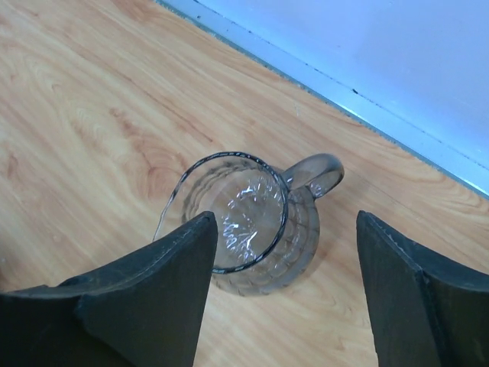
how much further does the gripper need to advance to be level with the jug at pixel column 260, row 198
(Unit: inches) Something like 2.9 in.
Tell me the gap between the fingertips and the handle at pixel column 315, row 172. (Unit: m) 0.080 m away.
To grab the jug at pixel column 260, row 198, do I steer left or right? Left, that's it.
